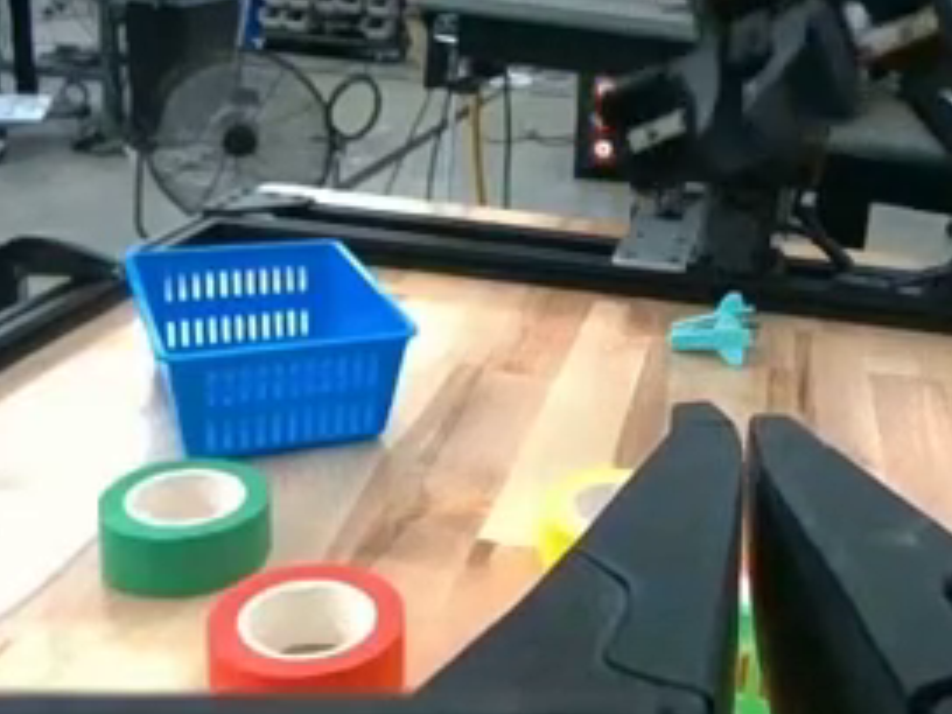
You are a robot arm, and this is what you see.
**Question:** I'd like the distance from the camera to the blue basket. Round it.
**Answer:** 19 inches.

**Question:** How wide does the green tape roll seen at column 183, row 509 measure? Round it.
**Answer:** 2 inches.

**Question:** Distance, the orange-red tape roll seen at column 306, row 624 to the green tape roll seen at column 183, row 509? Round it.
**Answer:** 4 inches.

